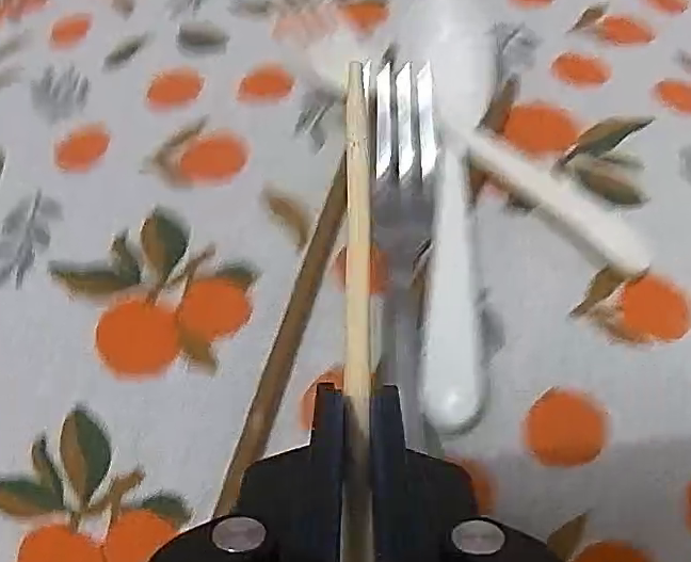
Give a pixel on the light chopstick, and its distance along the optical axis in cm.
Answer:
[356, 220], 15.4 cm

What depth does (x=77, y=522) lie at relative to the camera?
0.475 ft

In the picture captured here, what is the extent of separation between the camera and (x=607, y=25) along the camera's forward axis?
23.3cm

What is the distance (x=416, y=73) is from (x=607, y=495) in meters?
0.137

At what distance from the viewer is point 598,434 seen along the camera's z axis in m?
0.147

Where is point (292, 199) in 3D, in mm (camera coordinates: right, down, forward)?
(-16, -24, 195)

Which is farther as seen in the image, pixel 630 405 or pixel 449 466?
pixel 630 405

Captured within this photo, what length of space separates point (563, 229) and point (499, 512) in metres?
0.083

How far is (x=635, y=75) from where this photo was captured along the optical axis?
0.216 metres

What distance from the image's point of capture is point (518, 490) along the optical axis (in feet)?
0.468

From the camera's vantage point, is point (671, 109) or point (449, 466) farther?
point (671, 109)

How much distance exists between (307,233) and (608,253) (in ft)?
0.279

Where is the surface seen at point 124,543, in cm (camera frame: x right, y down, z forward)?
(-5.2, 6.3, 14.1)

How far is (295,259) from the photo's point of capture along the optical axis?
0.182 metres

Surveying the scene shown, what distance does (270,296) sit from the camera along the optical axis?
0.176 metres

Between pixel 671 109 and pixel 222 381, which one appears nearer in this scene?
pixel 222 381

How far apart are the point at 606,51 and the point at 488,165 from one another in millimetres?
85

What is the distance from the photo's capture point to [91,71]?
0.240m
